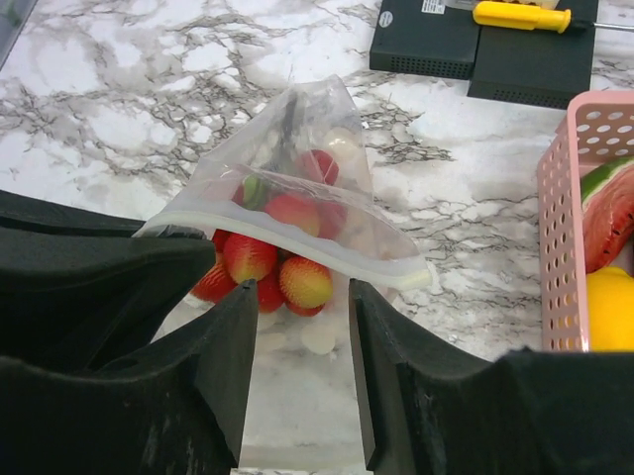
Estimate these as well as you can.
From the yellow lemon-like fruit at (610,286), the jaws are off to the left as seen in the photo.
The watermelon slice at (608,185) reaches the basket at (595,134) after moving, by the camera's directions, 0.003 m left, 0.042 m up and 0.010 m forward.
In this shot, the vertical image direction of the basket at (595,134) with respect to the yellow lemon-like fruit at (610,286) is up.
